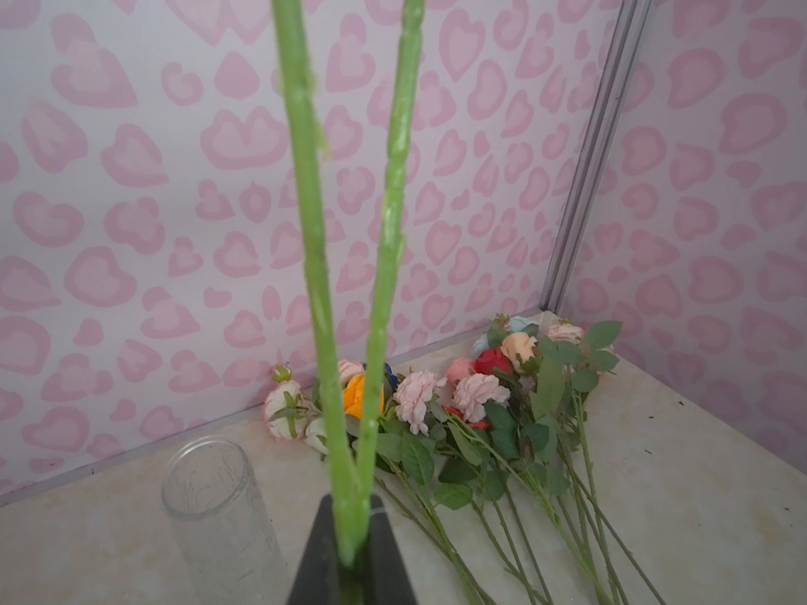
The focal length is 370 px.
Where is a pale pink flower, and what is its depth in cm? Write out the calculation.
Position in the image: (479, 388)
Edges: (457, 409), (498, 382)
Size in the image = √((498 - 457)² + (409 - 382)²) = 49 px
Real size ≈ 6.5 cm
Distance = focal length · real size / size in the image = 370 · 6.5 / 49 = 49.1 cm
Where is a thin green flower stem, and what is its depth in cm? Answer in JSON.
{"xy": [349, 496], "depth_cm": 7.8}
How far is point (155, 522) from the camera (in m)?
0.453
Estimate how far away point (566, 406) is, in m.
0.515
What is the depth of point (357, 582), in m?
0.076
